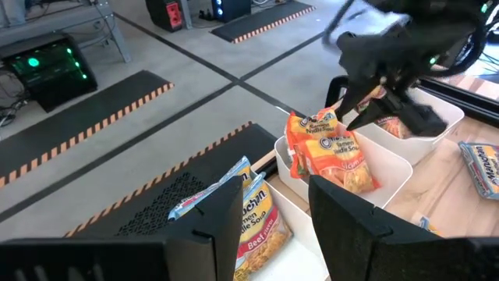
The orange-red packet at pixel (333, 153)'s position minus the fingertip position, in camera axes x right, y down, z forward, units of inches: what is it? (5.0, -0.1, 12.3)
